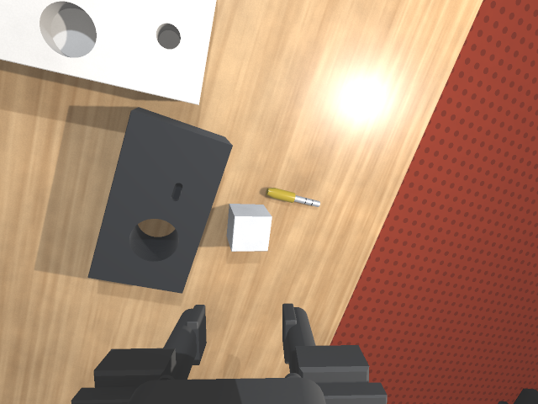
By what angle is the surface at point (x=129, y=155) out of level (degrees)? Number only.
0

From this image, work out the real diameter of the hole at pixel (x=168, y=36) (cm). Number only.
1.5

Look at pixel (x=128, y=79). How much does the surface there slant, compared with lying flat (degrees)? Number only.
0

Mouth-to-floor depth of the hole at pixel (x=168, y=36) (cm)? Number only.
2.9

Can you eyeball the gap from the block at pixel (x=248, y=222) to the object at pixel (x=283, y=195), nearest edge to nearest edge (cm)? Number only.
1.1

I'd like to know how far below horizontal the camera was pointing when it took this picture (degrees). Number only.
66

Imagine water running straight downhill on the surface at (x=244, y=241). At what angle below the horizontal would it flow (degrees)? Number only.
0

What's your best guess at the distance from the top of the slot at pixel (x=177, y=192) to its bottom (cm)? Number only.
0.5

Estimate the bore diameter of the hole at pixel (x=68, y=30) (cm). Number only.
3.1

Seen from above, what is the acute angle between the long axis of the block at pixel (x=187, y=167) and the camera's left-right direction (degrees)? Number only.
69

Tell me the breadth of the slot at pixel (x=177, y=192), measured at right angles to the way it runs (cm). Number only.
0.6

